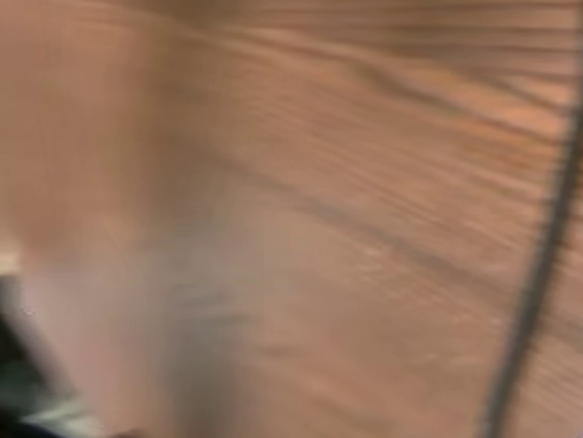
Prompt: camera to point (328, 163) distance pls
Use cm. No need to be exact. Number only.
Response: 32

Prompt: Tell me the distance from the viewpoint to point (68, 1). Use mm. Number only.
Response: 561

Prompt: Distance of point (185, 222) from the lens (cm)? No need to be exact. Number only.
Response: 45

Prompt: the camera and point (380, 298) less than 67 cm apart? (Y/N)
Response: Y

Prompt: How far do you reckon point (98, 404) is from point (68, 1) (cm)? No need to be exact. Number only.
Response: 37

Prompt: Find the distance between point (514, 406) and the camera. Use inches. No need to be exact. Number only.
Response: 10

